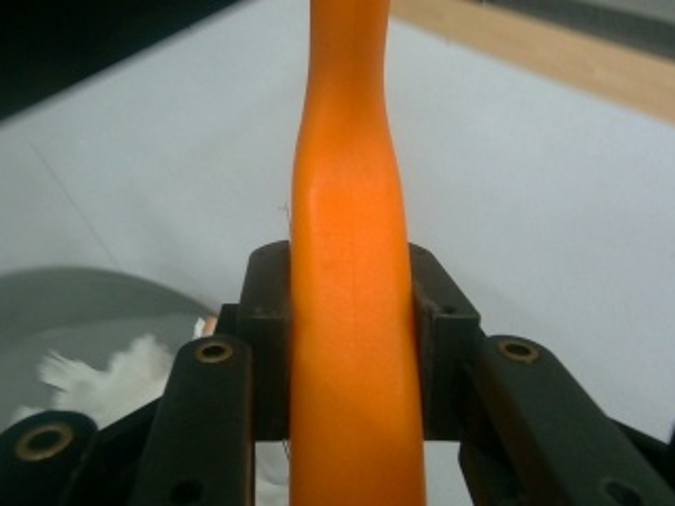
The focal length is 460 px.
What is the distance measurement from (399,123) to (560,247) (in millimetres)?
127

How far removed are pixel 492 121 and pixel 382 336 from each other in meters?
0.257

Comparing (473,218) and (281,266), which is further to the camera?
(473,218)

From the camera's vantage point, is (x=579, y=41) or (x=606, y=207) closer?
(x=606, y=207)

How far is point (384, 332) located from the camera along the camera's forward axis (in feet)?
0.271

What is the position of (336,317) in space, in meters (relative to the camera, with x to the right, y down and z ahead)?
(0.000, 0.012, 0.083)

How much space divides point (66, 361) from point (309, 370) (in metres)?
0.188

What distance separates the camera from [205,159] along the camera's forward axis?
297 mm

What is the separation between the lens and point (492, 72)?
332 mm

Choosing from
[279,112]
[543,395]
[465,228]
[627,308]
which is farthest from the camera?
[279,112]

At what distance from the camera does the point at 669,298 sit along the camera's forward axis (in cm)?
21.9

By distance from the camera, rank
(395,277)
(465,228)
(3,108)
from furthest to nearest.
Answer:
1. (3,108)
2. (465,228)
3. (395,277)

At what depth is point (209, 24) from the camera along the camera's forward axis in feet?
1.331

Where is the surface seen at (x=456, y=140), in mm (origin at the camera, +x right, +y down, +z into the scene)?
(73, -70, 292)

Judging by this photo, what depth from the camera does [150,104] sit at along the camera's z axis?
338 mm

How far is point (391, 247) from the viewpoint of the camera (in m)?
0.090

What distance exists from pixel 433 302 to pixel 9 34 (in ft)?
1.393

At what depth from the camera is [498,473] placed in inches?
2.71

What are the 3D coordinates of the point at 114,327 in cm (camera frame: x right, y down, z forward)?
(-11.3, 3.8, 22.3)

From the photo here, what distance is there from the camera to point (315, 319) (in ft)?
0.272

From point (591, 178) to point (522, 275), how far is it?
8.2 centimetres

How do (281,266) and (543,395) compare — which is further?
(281,266)

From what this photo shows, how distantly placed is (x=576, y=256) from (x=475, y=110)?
0.402 feet
